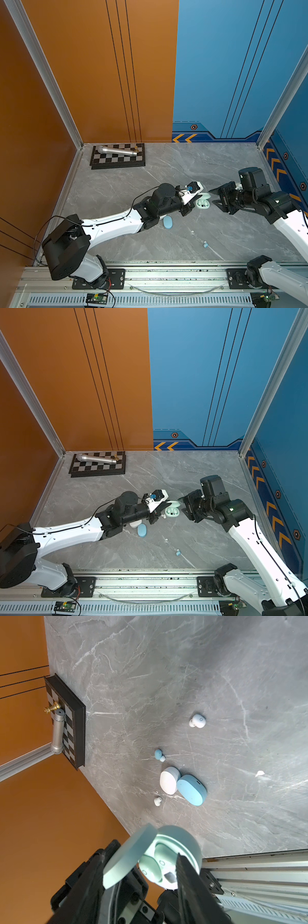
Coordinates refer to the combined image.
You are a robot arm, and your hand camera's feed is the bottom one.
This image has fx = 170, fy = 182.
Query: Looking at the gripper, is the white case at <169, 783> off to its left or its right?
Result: The answer is right.
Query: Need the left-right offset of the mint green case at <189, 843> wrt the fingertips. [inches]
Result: Looks like 1.3 in to the right.
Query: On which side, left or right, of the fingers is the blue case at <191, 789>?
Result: I'm going with right.
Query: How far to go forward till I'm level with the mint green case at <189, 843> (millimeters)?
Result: 20 mm forward.
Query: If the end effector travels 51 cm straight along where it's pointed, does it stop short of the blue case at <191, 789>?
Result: No.
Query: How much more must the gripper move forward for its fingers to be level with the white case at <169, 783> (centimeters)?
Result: Around 24.7 cm forward.
